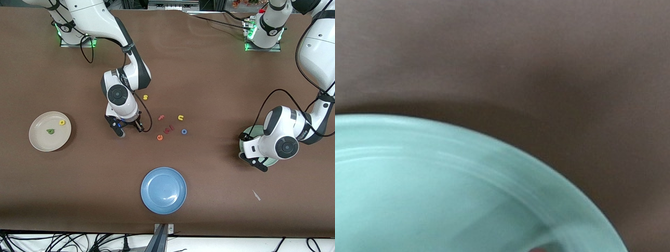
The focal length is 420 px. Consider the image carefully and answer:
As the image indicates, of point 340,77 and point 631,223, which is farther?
point 631,223

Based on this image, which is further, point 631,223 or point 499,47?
point 631,223

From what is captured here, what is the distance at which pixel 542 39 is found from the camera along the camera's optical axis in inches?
5.96

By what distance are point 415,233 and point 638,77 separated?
0.104 metres

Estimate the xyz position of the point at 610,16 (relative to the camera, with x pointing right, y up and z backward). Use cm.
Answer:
(3.9, 3.9, -15.1)

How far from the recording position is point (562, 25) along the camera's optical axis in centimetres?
15.1

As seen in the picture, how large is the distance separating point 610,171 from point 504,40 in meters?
0.066

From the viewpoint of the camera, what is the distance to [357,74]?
0.151 m

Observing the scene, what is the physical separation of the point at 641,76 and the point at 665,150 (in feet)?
0.107

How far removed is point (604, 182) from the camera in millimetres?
166

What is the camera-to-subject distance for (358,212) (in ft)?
0.524

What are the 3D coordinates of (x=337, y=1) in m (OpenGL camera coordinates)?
(-0.054, 0.040, -0.145)

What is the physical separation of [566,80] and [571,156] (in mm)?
30

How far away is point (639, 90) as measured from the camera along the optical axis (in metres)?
0.158

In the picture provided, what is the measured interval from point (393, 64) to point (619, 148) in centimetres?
9.0

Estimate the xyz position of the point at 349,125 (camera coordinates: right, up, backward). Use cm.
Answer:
(-4.5, 0.0, -12.9)

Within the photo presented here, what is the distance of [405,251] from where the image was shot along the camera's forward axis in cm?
16.5

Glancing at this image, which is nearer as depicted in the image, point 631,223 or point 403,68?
point 403,68

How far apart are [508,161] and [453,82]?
3.7cm

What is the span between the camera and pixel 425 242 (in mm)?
164

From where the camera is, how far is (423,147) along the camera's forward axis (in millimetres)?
146
